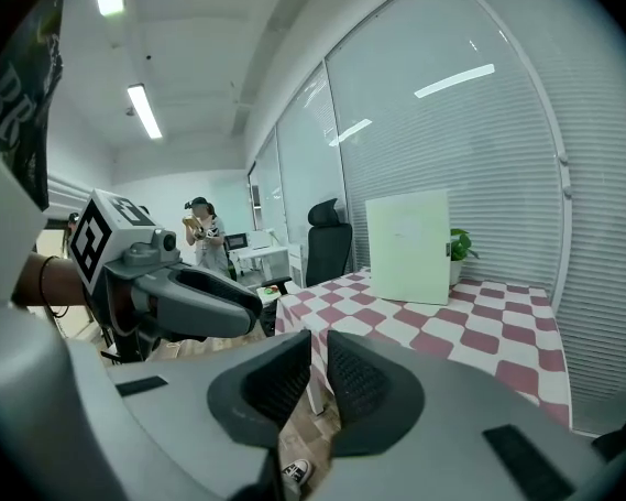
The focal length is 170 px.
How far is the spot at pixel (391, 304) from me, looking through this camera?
I'd say 0.47 m.
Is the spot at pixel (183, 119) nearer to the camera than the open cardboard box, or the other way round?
I don't see an open cardboard box.
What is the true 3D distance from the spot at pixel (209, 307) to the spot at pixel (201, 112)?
About 4.04 m.
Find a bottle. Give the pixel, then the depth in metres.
I can't find the bottle in this picture.
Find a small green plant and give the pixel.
(454, 248)
